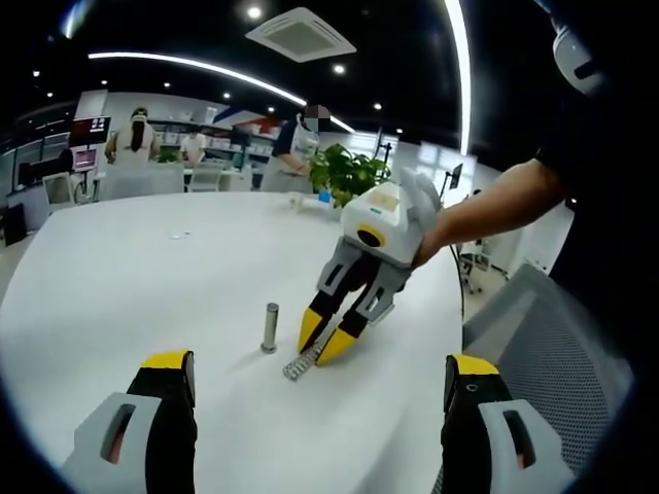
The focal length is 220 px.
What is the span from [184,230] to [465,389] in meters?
0.588

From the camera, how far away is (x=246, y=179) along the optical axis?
122.22 inches

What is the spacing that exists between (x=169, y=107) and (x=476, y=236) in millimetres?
5631

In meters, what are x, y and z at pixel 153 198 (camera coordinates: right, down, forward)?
(-0.769, -0.260, 0.729)

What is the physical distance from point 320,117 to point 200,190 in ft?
6.856

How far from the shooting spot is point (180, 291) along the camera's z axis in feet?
0.826

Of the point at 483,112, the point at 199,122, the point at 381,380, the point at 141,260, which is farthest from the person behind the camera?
the point at 199,122

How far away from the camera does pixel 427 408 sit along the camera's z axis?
163 mm

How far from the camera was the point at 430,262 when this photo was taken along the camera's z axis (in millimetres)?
648

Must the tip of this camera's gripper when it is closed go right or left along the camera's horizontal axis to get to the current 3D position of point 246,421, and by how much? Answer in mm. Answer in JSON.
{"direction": "left", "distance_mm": 65}

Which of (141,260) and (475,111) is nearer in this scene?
(141,260)

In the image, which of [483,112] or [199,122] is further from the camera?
[199,122]

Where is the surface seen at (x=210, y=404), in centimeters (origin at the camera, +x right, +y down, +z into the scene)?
(-9.4, 12.1, 12.8)

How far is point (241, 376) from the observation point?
168 mm

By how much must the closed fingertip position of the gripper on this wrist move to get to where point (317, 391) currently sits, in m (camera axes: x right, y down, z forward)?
(-0.011, 0.066, 0.057)

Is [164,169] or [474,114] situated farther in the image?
[474,114]

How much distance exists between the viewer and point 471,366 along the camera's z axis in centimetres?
8.0

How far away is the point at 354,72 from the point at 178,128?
12.698 feet

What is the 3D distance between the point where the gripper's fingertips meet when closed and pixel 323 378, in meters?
0.096

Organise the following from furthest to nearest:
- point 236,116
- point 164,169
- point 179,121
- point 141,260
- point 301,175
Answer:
point 236,116
point 179,121
point 301,175
point 164,169
point 141,260

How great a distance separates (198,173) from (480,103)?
4.353 m

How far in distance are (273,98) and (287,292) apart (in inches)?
222.43

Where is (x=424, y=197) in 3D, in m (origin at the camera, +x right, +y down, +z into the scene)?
(0.078, -0.047, 0.155)

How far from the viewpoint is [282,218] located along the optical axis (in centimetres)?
76.8

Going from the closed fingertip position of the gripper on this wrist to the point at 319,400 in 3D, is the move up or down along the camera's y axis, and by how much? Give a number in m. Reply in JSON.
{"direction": "down", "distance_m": 0.070}

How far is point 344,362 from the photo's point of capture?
21.4 centimetres

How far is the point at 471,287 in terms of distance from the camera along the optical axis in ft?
8.870
